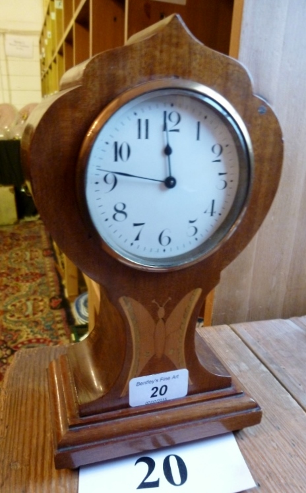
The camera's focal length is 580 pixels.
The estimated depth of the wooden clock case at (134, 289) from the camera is 12 inches.
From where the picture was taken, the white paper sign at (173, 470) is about 12 inches away.
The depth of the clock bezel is 12 inches.
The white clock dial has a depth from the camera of 11 inches.
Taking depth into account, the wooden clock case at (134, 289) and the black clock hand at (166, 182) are 2 inches apart.
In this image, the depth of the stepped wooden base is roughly 12 inches.
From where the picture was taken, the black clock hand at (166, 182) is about 11 inches away.
